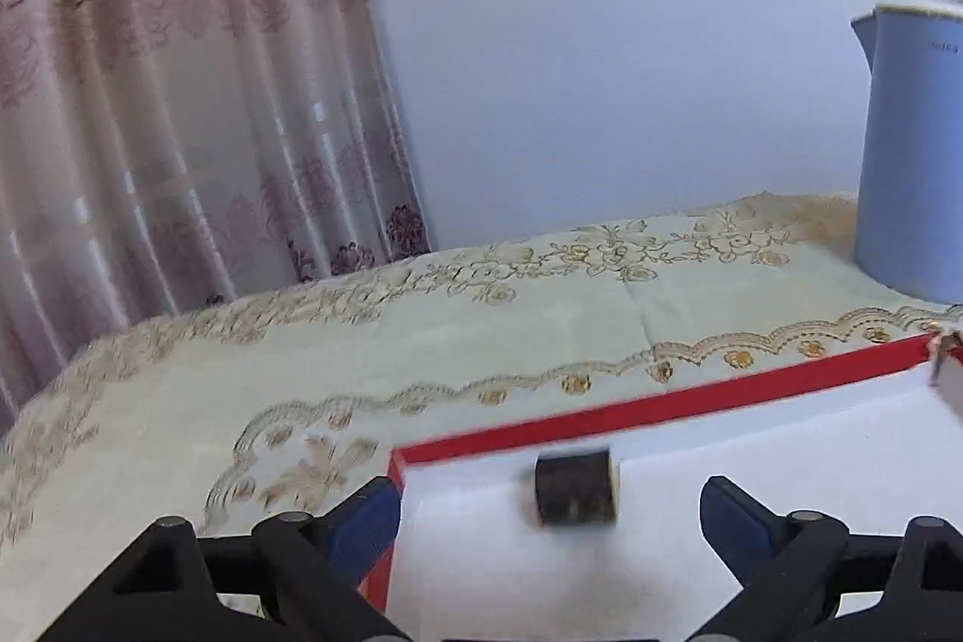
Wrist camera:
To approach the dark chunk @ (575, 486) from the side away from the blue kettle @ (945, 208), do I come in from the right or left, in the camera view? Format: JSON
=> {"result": "left"}
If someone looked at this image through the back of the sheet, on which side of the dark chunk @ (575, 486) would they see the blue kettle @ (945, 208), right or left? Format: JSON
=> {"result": "left"}
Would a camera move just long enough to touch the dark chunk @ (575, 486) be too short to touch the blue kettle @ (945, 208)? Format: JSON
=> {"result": "yes"}
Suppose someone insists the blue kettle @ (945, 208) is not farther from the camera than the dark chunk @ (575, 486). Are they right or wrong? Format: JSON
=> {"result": "wrong"}
